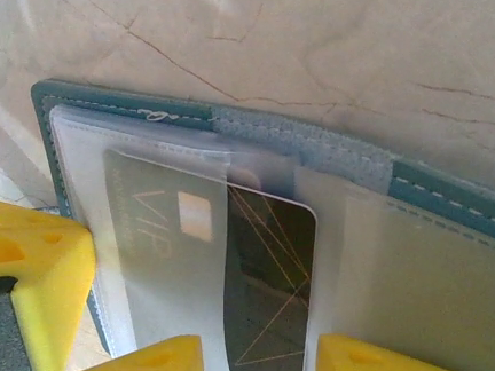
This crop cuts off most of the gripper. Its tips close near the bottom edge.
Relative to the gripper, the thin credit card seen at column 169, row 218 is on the left.
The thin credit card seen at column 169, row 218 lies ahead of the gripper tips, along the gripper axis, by 0.022 metres.
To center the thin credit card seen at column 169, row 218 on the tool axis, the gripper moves 0.020 metres left and 0.021 metres up.
